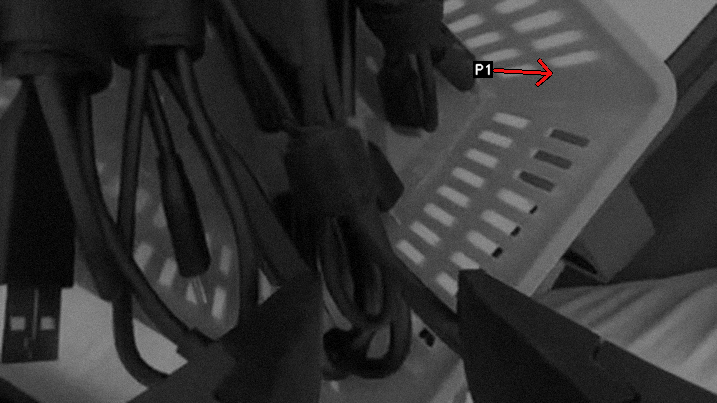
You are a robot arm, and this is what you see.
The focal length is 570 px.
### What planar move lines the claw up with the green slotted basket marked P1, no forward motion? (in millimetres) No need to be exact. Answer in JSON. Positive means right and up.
{"right_mm": 47, "up_mm": 34}

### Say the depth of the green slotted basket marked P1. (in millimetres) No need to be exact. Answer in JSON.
{"answer_mm": 158}

